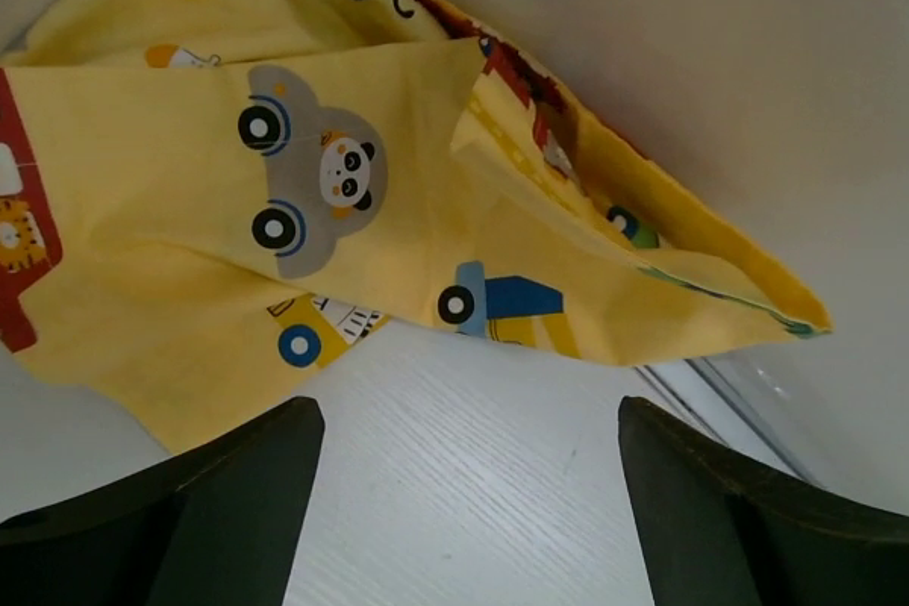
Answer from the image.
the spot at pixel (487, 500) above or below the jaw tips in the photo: below
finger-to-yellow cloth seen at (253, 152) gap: 16.3 cm
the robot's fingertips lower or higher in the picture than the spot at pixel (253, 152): lower
